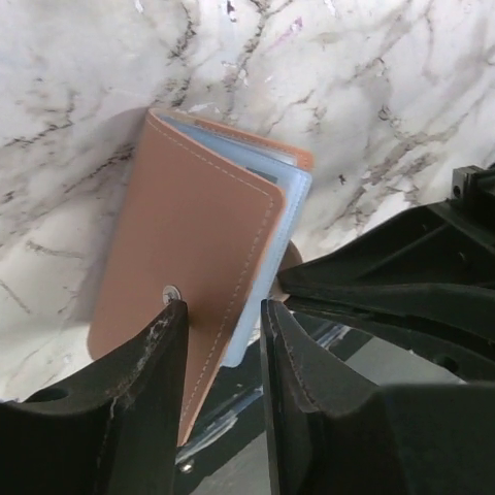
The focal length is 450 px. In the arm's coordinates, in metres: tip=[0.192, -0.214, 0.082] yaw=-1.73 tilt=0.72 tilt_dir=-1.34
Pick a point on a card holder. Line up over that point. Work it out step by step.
Card holder: at (218, 183)
Where the gripper would land: (227, 309)
Offset right in the image ≈ 0.009 m, after correcting for the viewing angle (in raw pixels, the point is left of the landing spot)
Offset up in the image ≈ 0.038 m
Image right, in the arm's axes = (cos(yaw), sin(yaw)) = (cos(-1.73), sin(-1.73)) = (-0.159, -0.987)
Image up, in the arm's axes = (-sin(yaw), cos(yaw)) = (0.987, -0.159)
Move = offset right × image right + offset up × image up = 0.009 × (-0.159, -0.987) + 0.038 × (0.987, -0.159) = (0.036, -0.015) m
New position = tip + move = (0.192, -0.214) + (0.036, -0.015) = (0.228, -0.229) m
Length of the move = √(0.036² + (-0.015)²) = 0.039 m
Lined up before the move (within 0.02 m)? 0.039 ≥ 0.02, so no
